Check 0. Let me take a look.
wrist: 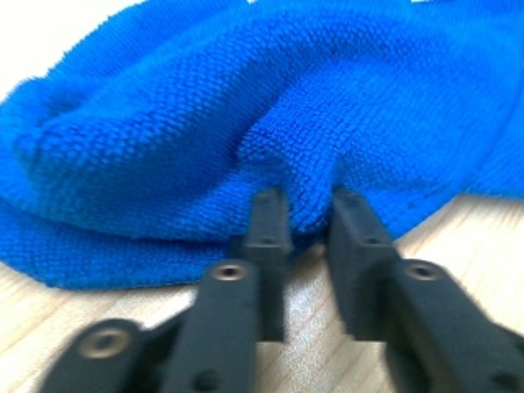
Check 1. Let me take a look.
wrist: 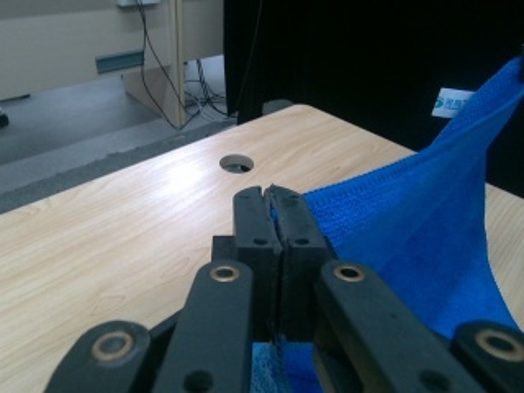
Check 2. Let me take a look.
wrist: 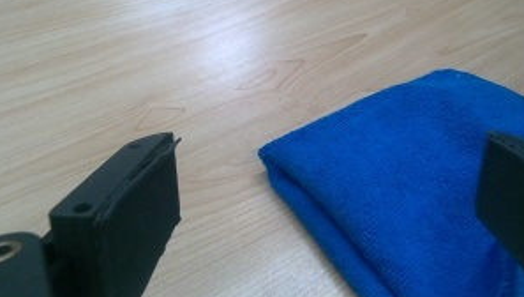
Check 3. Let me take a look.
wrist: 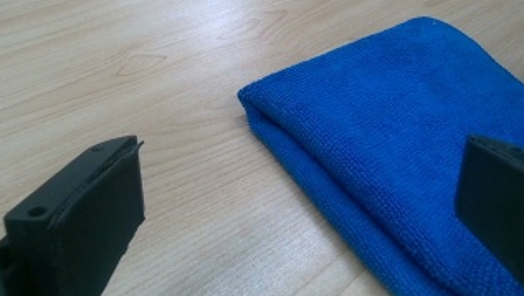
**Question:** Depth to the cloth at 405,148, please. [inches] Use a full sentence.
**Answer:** The estimated depth of the cloth at 405,148 from the camera is 6.7 in.

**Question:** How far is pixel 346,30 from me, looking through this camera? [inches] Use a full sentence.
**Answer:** Judging by eye, pixel 346,30 is 10.0 in from the camera.

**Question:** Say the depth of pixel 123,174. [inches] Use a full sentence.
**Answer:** From the lens, pixel 123,174 is about 3.2 in away.

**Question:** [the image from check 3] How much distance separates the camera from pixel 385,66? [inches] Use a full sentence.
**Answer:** Seen from the camera, pixel 385,66 lies at a depth of 8.0 in.

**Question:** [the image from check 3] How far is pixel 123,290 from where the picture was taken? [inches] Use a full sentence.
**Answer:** The estimated depth of pixel 123,290 from the camera is 5.4 in.

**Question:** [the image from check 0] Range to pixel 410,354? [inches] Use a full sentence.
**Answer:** Along the camera's viewing axis, pixel 410,354 is 2.5 in out.

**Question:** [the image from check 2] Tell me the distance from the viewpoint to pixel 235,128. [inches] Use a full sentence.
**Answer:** Relative to the camera, pixel 235,128 sits at a depth of 9.2 in.

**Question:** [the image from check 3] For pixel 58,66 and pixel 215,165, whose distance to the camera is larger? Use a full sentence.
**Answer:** From the camera's viewpoint, the farther of pixel 58,66 and pixel 215,165 is pixel 58,66.

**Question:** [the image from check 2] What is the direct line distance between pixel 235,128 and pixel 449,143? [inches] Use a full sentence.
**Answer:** Pixel 235,128 and pixel 449,143 sit about 4.9 in from each other.

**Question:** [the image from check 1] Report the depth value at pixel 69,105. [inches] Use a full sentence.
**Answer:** The z-distance from the camera to pixel 69,105 is 72.2 in.

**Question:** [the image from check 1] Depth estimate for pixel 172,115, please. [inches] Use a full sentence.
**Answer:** Along the camera's viewing axis, pixel 172,115 is 68.5 in out.

